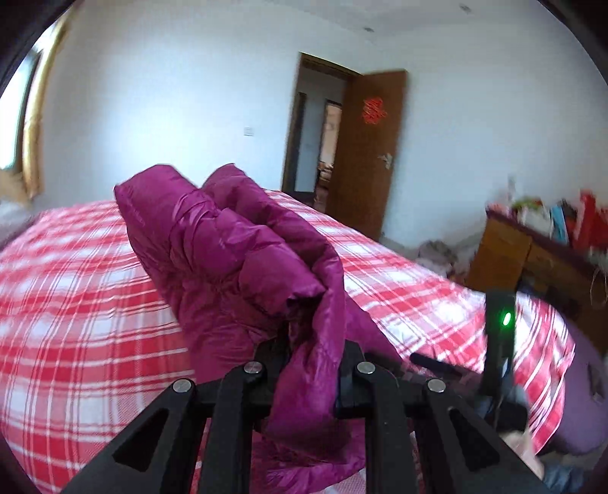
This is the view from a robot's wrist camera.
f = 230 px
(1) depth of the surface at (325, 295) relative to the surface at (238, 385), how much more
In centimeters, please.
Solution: 2.6
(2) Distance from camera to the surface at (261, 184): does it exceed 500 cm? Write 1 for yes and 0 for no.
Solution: 0
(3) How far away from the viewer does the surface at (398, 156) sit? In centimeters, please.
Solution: 208.1
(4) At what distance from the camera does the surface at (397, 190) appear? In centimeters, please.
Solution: 219.4
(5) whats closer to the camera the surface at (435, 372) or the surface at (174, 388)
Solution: surface at (174, 388)
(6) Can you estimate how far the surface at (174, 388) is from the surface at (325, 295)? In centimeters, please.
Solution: 6.8
